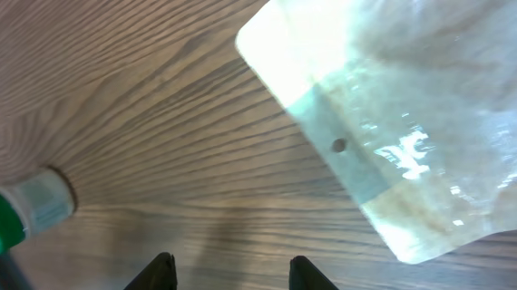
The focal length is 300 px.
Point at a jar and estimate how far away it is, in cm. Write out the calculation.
Pixel: (9, 212)
Edges: (6, 185), (30, 237)
Size in the image = √((30 − 6)² + (237 − 185)²) = 57 px
Real size ≈ 6.0 cm
Depth = focal length × real size / size in the image = 300 × 6.0 / 57 = 31.6 cm
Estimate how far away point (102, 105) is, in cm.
26.5
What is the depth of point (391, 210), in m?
0.16
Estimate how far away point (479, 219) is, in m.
0.14
